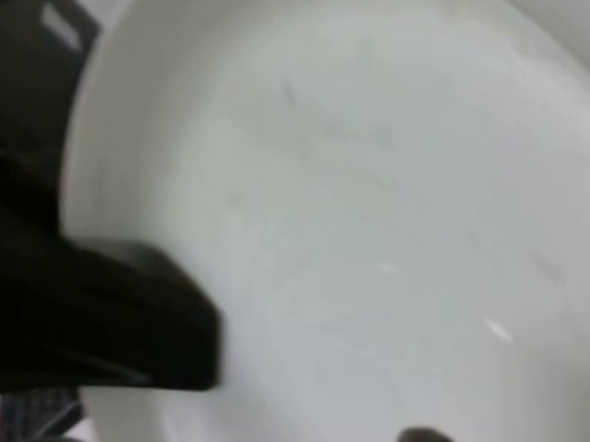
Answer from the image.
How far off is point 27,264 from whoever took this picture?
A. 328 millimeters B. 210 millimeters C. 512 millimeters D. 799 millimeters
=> B
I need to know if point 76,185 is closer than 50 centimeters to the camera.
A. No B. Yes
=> B
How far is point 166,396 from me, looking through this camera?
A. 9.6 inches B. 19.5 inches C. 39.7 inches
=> A
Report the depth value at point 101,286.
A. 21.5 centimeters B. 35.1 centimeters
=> A
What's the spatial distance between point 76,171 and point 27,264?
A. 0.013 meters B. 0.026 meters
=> B
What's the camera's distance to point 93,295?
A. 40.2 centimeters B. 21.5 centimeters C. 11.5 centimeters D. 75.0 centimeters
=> B
